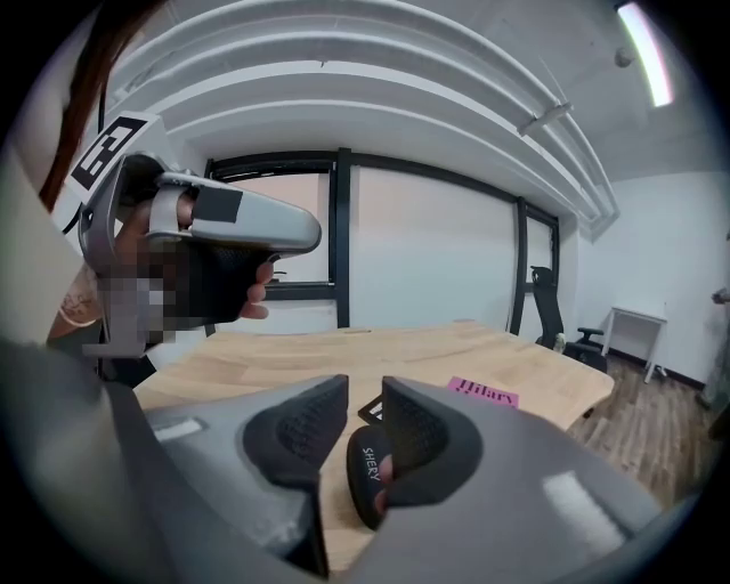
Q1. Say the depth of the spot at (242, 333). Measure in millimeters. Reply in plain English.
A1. The distance between the lens and the spot at (242, 333) is 681 mm.

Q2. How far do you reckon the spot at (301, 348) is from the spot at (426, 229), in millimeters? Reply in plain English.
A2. The distance from the spot at (301, 348) to the spot at (426, 229) is 1094 mm.

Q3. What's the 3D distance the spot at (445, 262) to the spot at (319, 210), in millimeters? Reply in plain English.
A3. The spot at (319, 210) lies at a distance from the spot at (445, 262) of about 968 mm.

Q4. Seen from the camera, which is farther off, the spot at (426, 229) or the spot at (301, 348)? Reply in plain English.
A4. Of the spot at (426, 229) and the spot at (301, 348), the one farther from the camera is the spot at (426, 229).

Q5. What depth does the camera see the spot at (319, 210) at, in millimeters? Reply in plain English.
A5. Measured from the camera, the spot at (319, 210) is 1010 mm away.

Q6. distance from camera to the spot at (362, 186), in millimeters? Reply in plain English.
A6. Measured from the camera, the spot at (362, 186) is 1035 mm away.

